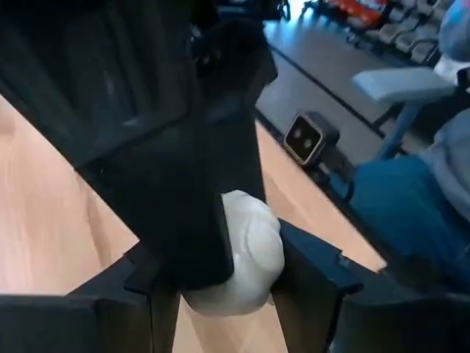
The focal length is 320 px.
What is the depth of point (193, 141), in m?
0.063
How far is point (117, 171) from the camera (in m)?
0.065
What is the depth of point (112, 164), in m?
0.064
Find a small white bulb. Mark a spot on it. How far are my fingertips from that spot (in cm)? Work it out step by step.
Where the fingertips would meet: at (223, 235), depth ≈ 11.0 cm
Small white bulb: at (243, 257), depth ≈ 7.8 cm
Forward = object depth - fingertip depth = 7.8 - 11.0 = -3.2 cm
Right of the fingertips ≈ 0.2 cm
Down from the fingertips ≈ 0.0 cm
Total distance = √(forward² + right² + down²) = √((-3.2)² + 0.2² + 0.0²) = 3.2 cm
